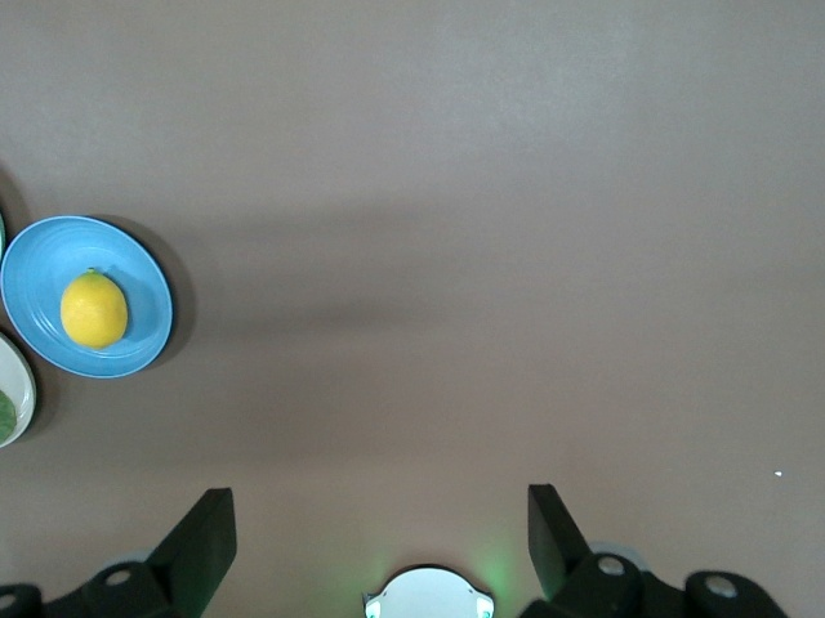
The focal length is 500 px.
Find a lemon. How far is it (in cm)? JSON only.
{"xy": [94, 310], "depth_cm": 54.3}
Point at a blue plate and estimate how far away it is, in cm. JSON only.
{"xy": [35, 278], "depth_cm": 58.1}
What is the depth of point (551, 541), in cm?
12.2
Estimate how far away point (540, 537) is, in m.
0.134
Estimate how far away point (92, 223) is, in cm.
55.1
